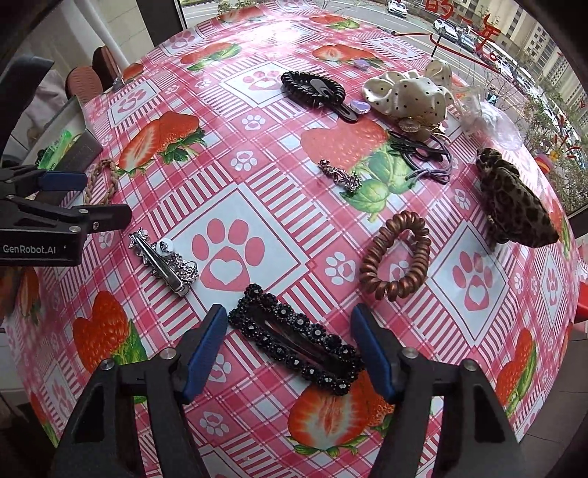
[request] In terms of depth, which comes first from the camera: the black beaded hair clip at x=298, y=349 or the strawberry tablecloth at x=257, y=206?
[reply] The black beaded hair clip is closer to the camera.
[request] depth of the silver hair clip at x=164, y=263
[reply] Its depth is about 12.3cm.
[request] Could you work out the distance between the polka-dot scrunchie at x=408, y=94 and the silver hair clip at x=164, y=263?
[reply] Straight line: 22.6cm.
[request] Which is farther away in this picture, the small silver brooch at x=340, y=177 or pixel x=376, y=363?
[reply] The small silver brooch at x=340, y=177, by depth.
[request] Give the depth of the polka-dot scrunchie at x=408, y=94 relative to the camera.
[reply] The camera is 13.7cm from the polka-dot scrunchie at x=408, y=94.
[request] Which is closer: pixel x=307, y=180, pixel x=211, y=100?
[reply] Pixel x=307, y=180 is nearer.
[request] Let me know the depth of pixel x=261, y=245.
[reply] Somewhere near 13.3cm.
